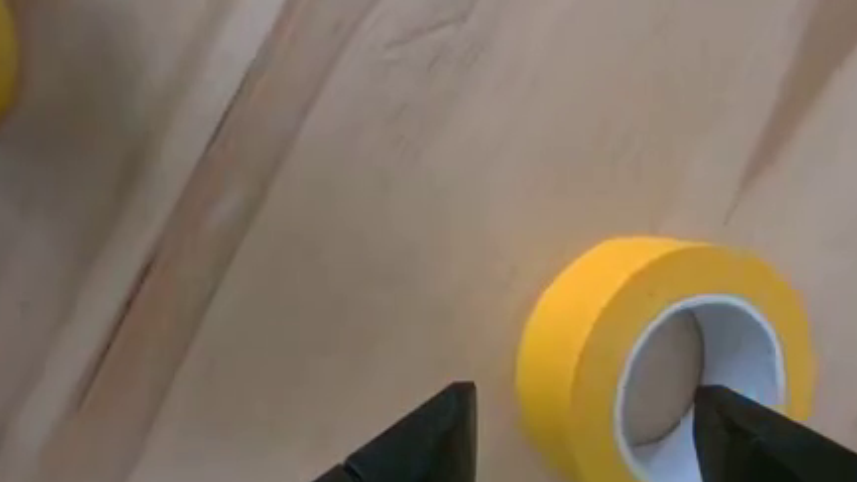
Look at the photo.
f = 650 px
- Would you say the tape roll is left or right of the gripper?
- Right.
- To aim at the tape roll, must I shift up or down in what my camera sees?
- Up.
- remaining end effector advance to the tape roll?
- 2.6 cm.
